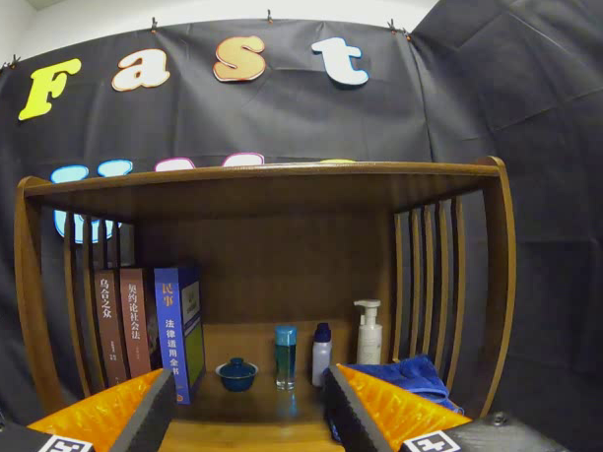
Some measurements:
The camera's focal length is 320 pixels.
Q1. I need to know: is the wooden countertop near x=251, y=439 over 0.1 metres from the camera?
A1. yes

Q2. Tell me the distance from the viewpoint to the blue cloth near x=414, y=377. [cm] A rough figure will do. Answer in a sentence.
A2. The blue cloth near x=414, y=377 has a depth from the camera of 42 centimetres.

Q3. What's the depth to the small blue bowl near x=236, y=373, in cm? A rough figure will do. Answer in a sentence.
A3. The small blue bowl near x=236, y=373 has a depth from the camera of 49 centimetres.

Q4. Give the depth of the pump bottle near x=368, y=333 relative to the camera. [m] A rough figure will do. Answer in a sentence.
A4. The pump bottle near x=368, y=333 sits 0.56 metres from the camera.

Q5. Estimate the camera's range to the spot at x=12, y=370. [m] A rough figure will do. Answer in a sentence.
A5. The spot at x=12, y=370 lies at roughly 0.70 metres from the camera.

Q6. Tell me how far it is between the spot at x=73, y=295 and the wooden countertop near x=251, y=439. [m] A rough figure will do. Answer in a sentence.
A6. distance from the spot at x=73, y=295 to the wooden countertop near x=251, y=439 is roughly 0.34 metres

